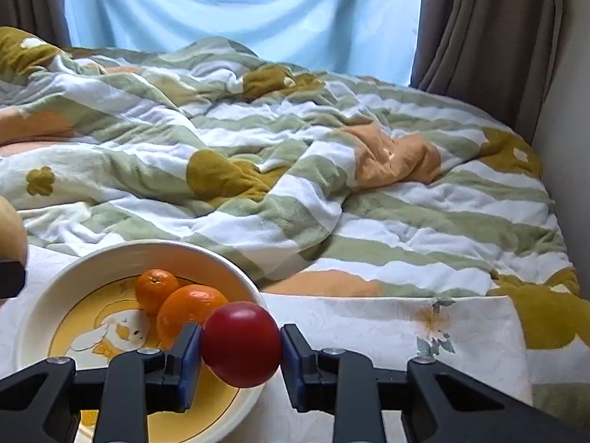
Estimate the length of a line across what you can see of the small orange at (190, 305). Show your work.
Physical size: about 5.1 cm
Edges: (157, 329), (215, 289)
Size in pixels = sqrt((215 - 157)^2 + (329 - 289)^2) = 70 px
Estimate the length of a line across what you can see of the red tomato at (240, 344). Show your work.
Physical size: about 2.9 cm
Edges: (240, 302), (240, 387)
Size in pixels = 387 - 302 = 85 px
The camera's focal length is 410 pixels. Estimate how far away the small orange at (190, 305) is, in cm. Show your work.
Distance from the camera = focal length * physical size / size in pixels = 410 * 5.1 / 70 = 29.9 cm
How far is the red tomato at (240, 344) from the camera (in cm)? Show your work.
Distance from the camera = focal length * physical size / size in pixels = 410 * 2.9 / 85 = 14.0 cm
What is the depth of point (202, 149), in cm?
74.6
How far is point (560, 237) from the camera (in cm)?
62.2
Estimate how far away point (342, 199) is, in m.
0.715
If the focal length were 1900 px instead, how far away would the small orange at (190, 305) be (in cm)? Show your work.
Distance from the camera = focal length * physical size / size in pixels = 1900 * 5.1 / 70 = 138.4 cm
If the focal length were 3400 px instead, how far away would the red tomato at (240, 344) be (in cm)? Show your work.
Distance from the camera = focal length * physical size / size in pixels = 3400 * 2.9 / 85 = 116.0 cm
